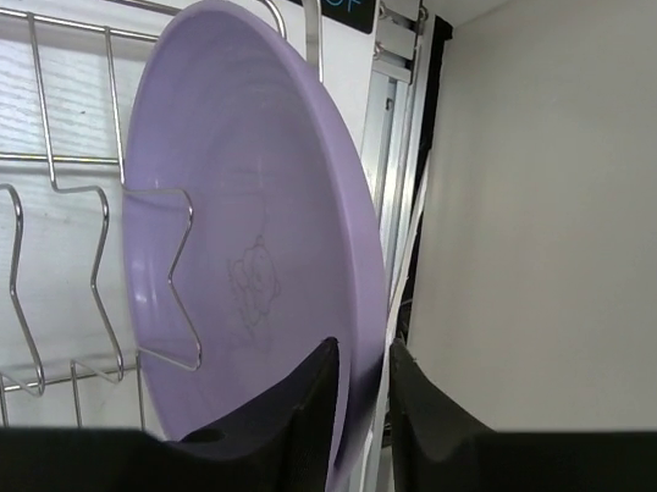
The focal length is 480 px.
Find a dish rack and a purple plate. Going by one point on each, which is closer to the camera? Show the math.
Dish rack: pixel (31, 377), depth: about 25.1 cm
Purple plate: pixel (237, 125), depth: about 18.6 cm
Comparison: 18.6 < 25.1
Answer: purple plate
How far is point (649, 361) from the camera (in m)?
0.269
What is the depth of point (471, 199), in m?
0.392
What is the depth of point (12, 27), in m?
0.224
